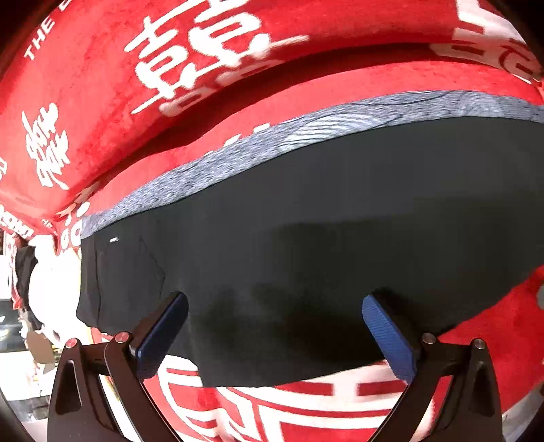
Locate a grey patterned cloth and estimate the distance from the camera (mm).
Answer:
(238, 160), 173 mm

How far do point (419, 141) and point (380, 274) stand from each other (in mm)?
101

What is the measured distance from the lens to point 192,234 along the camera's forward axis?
0.184m

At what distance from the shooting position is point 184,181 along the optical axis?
0.654 feet

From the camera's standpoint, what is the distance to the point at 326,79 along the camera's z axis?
169 mm

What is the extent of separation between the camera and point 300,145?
0.496 feet

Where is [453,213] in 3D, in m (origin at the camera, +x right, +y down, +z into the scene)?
(0.118, -0.012, 0.101)

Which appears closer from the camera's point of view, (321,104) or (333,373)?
(333,373)

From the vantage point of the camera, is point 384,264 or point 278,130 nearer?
point 384,264

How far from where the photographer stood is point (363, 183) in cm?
12.8

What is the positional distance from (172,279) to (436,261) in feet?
0.721

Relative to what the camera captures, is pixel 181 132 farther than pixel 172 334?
Yes

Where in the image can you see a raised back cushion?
(136, 51)

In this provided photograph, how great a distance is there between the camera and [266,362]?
0.135 meters

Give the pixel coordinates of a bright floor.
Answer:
(13, 371)

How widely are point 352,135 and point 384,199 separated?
0.054m

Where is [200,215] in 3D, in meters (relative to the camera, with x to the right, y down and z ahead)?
(-0.067, -0.015, 0.183)

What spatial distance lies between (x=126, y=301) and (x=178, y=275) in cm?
11.0

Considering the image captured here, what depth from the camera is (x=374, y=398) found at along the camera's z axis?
103 mm

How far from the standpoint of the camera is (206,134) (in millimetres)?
221
